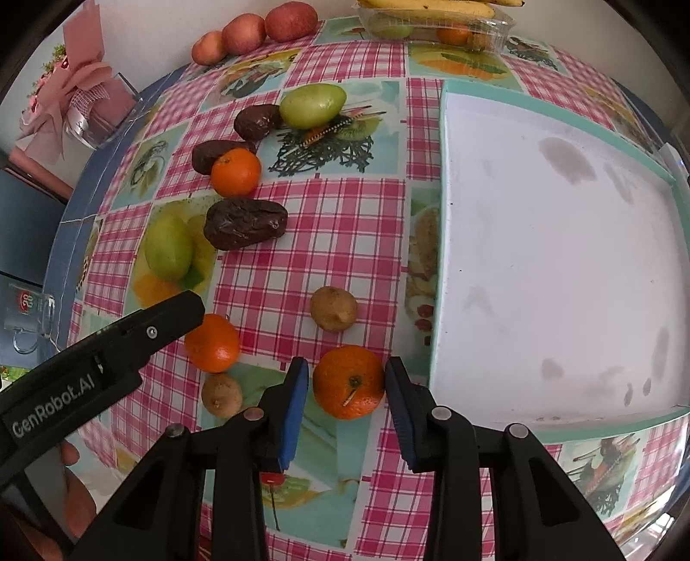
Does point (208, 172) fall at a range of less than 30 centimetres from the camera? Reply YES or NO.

YES.

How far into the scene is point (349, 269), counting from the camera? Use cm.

14.4 centimetres.

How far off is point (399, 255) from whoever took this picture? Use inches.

5.5 inches.

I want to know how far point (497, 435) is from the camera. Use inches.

2.6 inches.

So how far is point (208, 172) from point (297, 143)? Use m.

0.072 metres.

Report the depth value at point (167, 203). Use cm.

19.0 centimetres.

